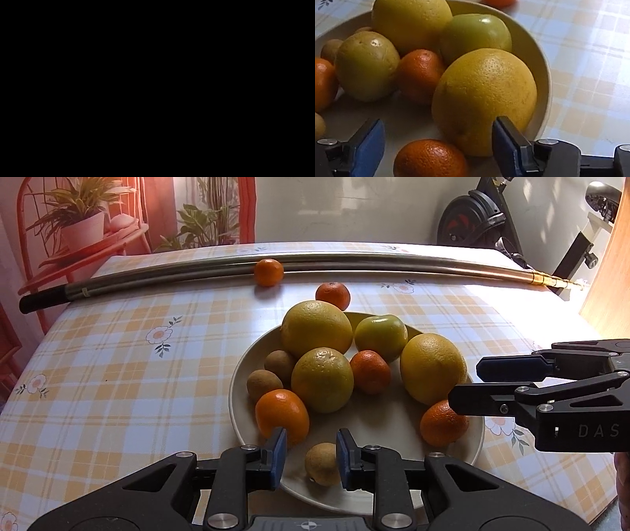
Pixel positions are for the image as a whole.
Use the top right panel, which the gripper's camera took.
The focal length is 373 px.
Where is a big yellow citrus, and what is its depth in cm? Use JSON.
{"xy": [480, 98], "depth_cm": 17.7}
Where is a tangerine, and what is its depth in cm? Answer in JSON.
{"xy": [431, 169], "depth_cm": 17.1}
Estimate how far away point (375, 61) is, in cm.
23.5
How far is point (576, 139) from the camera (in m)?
0.203
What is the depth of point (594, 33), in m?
0.272
